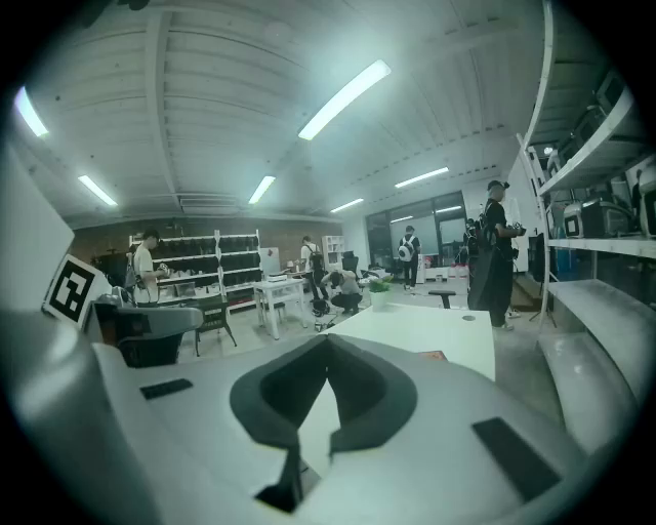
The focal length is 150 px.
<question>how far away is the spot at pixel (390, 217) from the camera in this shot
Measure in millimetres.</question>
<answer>4996</answer>
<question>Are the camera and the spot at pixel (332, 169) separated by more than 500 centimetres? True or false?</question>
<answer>False</answer>
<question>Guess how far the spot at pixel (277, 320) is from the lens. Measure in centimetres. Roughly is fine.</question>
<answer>267</answer>
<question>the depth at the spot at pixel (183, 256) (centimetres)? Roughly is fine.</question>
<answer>263</answer>
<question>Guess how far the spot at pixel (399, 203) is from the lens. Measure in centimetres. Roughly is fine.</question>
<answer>453</answer>
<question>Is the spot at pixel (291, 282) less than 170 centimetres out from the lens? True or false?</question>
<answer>False</answer>
